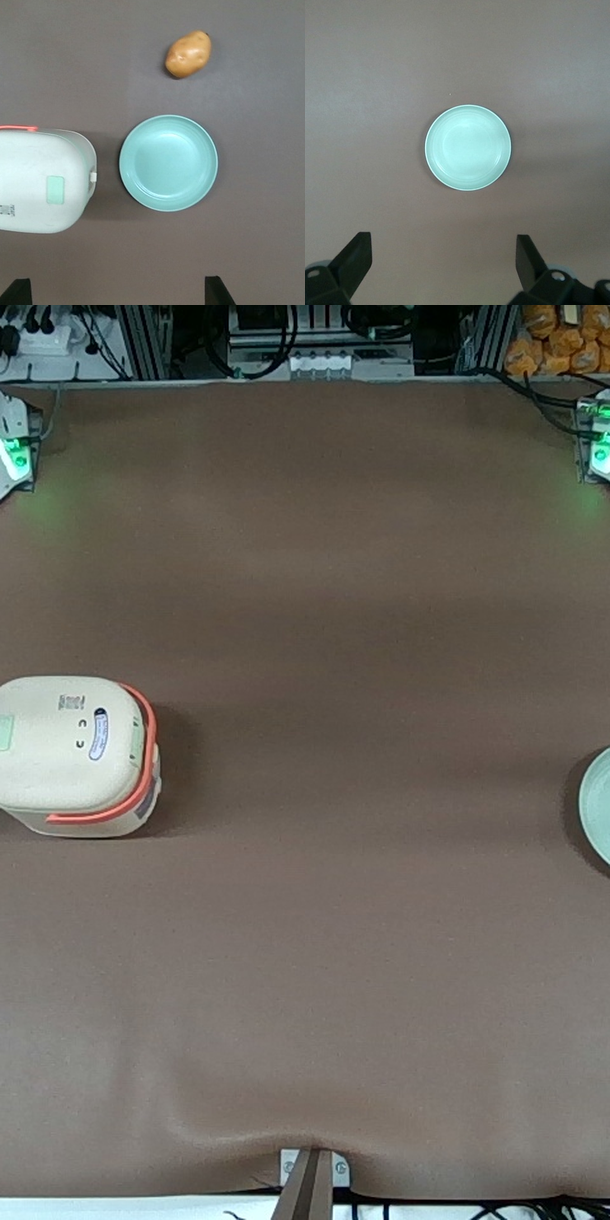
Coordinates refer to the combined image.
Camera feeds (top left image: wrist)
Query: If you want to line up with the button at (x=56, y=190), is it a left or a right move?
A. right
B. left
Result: B
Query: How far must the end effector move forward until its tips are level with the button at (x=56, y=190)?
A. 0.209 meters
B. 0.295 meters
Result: B
